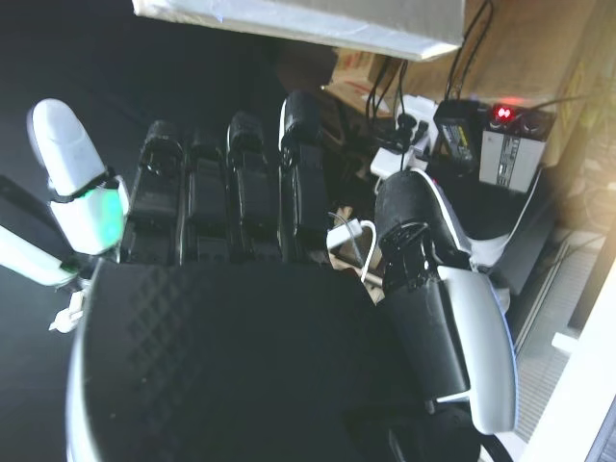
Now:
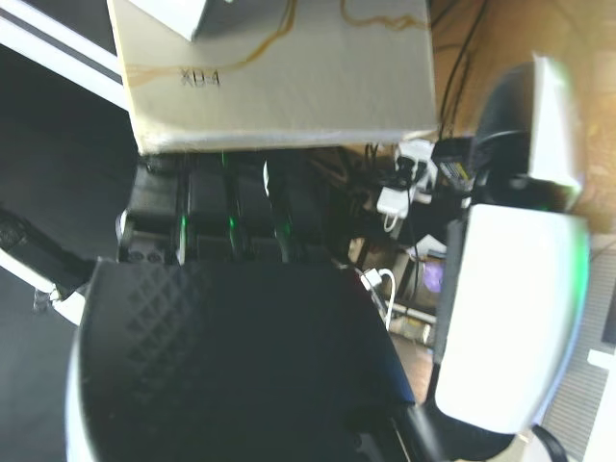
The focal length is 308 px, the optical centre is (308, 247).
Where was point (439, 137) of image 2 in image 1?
[445, 97]
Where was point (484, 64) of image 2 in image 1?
[503, 24]
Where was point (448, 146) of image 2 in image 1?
[452, 108]
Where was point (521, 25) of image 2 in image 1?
out of view
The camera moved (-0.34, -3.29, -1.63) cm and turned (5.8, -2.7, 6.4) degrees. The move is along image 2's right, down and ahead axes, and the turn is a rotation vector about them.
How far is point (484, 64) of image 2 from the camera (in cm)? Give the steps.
In image 1: (503, 24)
Lens distortion: too large to triangulate
Depth by eye ≈ 52.0 cm
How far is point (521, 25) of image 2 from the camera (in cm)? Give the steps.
In image 1: out of view, so can't triangulate
Depth by eye ≈ 48.4 cm
